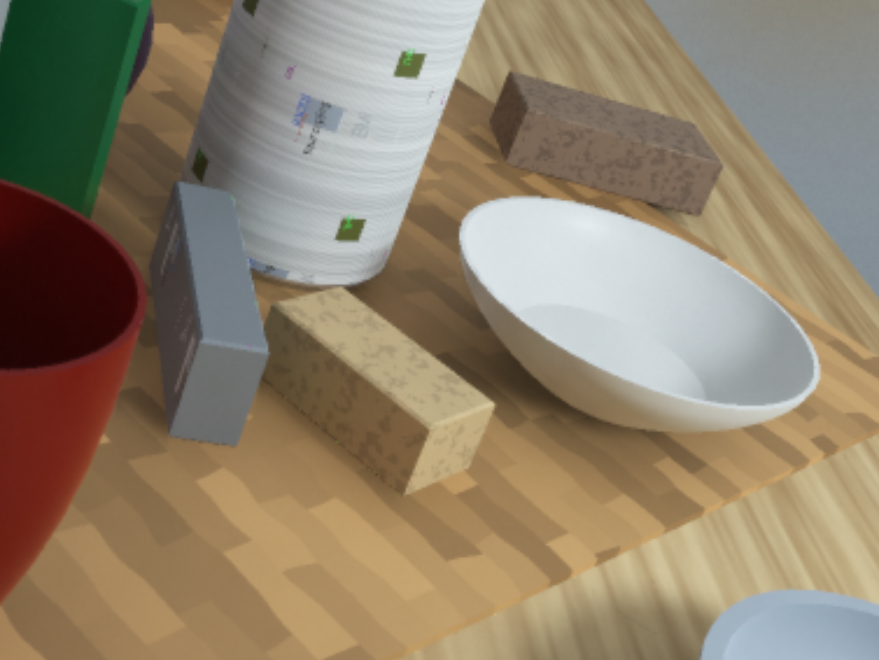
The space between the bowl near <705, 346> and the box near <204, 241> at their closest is 64 millimetres.
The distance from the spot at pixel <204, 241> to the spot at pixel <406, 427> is 70 millimetres.
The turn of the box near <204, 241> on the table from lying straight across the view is 76°.
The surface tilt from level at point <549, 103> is 1°.
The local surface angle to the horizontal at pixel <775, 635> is 73°.
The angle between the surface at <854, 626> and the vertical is 9°.
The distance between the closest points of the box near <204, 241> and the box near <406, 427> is 7 millimetres.
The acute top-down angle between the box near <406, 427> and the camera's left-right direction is 40°.
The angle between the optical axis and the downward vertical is 63°.
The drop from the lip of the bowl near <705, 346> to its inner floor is 24 millimetres.
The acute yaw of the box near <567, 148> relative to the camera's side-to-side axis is 8°.
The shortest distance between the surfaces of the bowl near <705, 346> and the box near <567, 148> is 89 millimetres.
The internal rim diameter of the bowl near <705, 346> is 106 millimetres.
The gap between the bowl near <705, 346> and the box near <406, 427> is 27 millimetres.
